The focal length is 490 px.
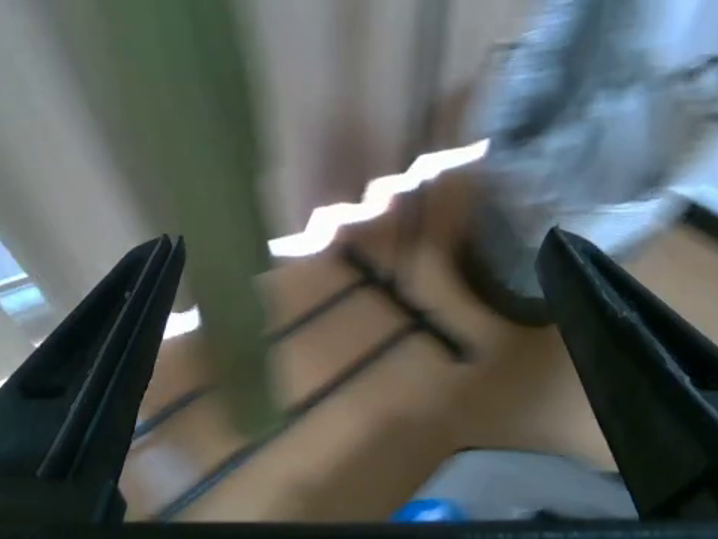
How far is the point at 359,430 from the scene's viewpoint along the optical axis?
0.897 meters

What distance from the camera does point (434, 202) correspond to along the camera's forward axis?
1.275 meters

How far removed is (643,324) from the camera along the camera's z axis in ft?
0.332

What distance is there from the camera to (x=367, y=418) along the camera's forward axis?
910 millimetres

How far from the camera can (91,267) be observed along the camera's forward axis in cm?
75.4

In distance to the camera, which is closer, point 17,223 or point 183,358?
point 17,223

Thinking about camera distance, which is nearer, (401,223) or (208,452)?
(208,452)

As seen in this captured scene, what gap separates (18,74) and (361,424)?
74.8 centimetres

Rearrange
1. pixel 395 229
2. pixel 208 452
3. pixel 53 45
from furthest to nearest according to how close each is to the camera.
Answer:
pixel 395 229 → pixel 208 452 → pixel 53 45

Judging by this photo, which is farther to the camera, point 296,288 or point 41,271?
point 296,288

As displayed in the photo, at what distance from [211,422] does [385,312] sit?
417 millimetres

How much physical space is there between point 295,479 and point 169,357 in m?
0.361

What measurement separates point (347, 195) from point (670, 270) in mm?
760

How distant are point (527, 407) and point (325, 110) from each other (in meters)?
0.679

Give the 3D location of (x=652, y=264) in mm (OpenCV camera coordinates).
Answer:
(675, -12, 1169)

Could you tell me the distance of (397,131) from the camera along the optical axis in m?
1.066

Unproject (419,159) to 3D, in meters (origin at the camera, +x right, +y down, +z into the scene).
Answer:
(0.144, -0.268, 1.194)

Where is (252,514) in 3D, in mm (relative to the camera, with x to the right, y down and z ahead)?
(-179, 408, 796)

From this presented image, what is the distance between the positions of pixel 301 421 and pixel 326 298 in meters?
0.278

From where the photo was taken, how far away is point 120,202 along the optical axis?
72.4 cm

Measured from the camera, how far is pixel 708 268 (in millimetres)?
1170

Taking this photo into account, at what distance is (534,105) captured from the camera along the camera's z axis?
690mm

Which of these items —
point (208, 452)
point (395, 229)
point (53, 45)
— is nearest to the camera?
point (53, 45)
